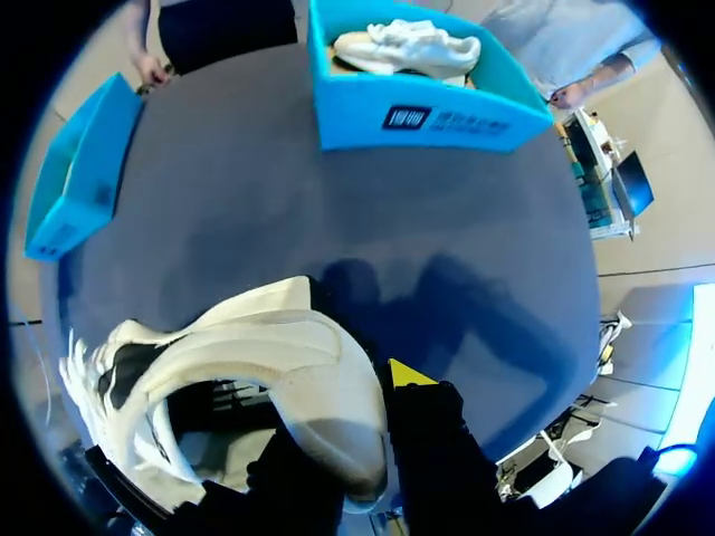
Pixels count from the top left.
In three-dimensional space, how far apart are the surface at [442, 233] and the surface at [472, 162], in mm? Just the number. 156
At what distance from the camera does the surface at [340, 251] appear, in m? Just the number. 0.294
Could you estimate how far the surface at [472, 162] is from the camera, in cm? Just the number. 35.1
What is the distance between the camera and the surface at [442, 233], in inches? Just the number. 12.9
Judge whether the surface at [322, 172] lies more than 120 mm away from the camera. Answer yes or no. yes
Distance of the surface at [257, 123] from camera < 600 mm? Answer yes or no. yes
